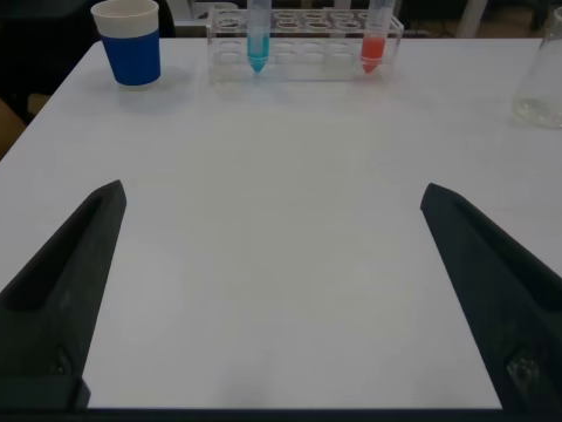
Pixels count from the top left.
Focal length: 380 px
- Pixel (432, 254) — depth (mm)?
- 301 millimetres
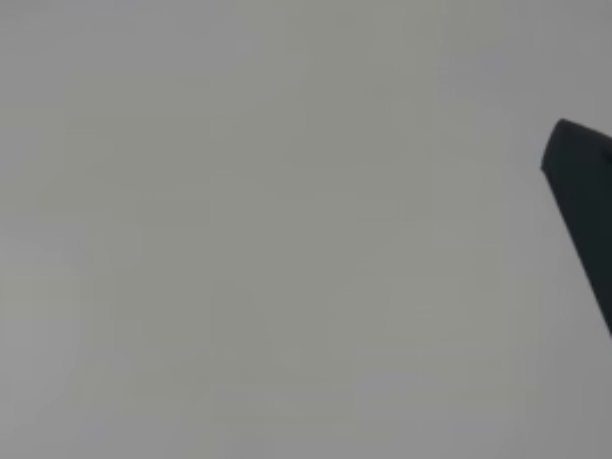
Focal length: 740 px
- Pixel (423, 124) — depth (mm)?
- 360 millimetres
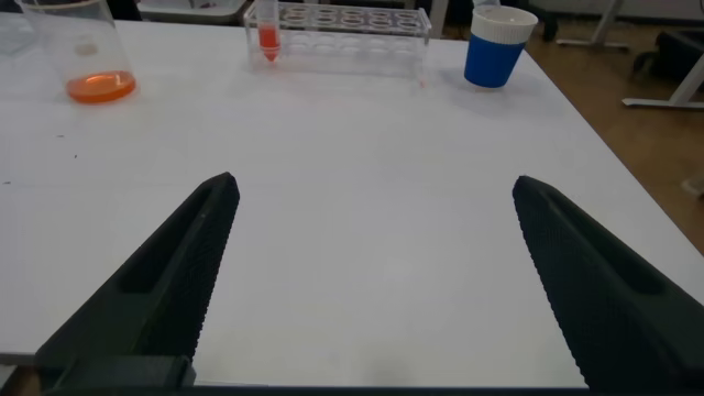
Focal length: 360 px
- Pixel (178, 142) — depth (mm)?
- 372 millimetres
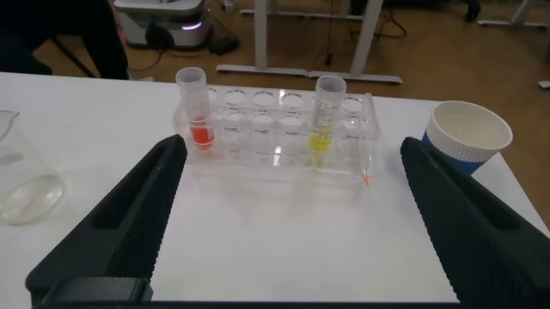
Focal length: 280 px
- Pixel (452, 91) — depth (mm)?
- 1717 millimetres
